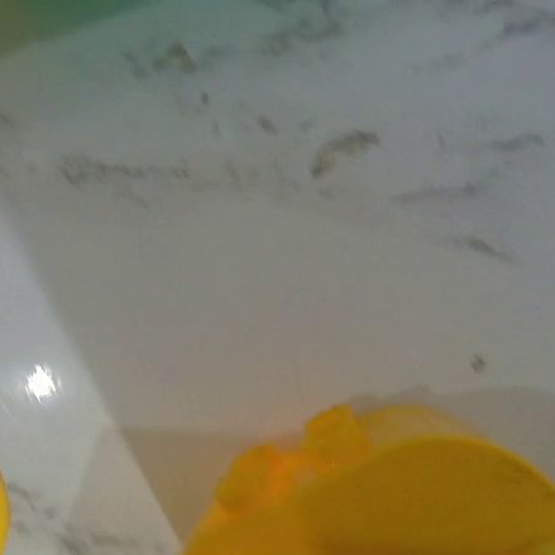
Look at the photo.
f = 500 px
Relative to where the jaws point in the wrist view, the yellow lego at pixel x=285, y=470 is 0.4 inches up.
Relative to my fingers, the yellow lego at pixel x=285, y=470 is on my right.
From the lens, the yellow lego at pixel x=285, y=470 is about 3.4 inches away.
